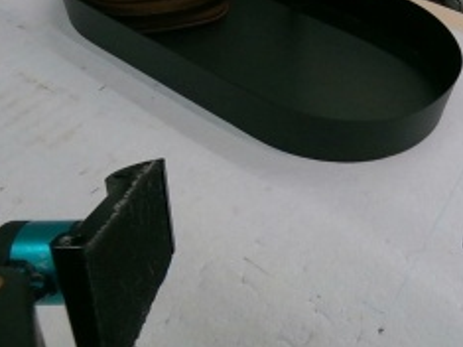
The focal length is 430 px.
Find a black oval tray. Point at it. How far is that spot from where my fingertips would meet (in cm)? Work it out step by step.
Where the fingertips would meet: pixel (319, 233), depth ~ 11.2 cm
Black oval tray: pixel (324, 66), depth ~ 29.2 cm
Ahead = object depth - fingertip depth = 29.2 - 11.2 = 18.0 cm
Right of the fingertips ~ 1.8 cm
Down from the fingertips ~ -10.4 cm
Total distance = sqrt(ahead**2 + right**2 + down**2) = sqrt(18.0**2 + 1.8**2 + (-10.4)**2) = 20.9 cm
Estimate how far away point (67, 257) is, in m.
0.07
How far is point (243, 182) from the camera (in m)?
0.22
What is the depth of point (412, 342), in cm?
17.5
